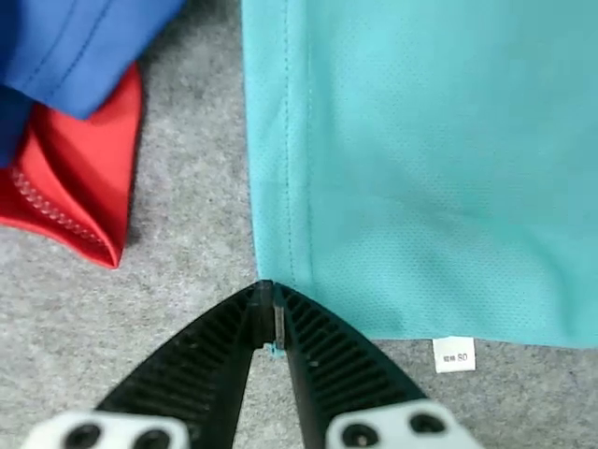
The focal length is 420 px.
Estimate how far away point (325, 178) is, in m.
0.136
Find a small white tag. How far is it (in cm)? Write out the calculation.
Position in the image: (455, 355)
Edges: (434, 356), (475, 352)
Size in pixels = sqrt((475 - 434)**2 + (356 - 352)**2) = 41 px
Physical size ~ 1.6 cm
Depth = focal length * physical size / size in pixels = 420 * 1.6 / 41 = 16.4 cm
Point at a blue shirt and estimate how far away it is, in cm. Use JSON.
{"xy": [74, 37], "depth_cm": 10.5}
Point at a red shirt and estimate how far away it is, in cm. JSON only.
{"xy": [69, 186], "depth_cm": 13.5}
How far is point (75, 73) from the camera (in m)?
0.113
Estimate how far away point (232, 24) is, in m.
0.124
